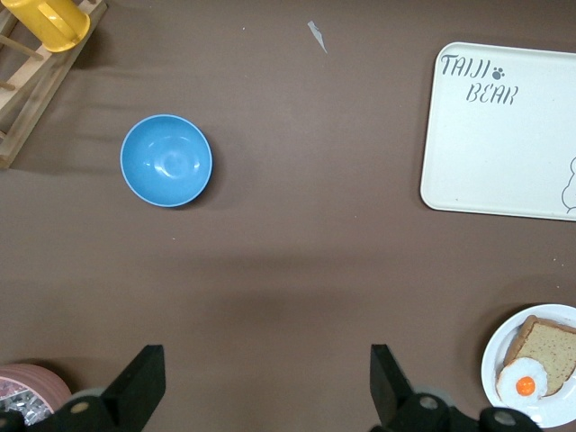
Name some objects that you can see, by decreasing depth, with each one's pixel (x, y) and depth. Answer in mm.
- white plate: [559, 409]; 589 mm
- fried egg: [523, 382]; 576 mm
- white tray: [501, 134]; 564 mm
- blue bowl: [166, 160]; 557 mm
- bread slice: [551, 343]; 553 mm
- wooden rack: [31, 87]; 543 mm
- pink container: [44, 383]; 516 mm
- yellow mug: [59, 25]; 488 mm

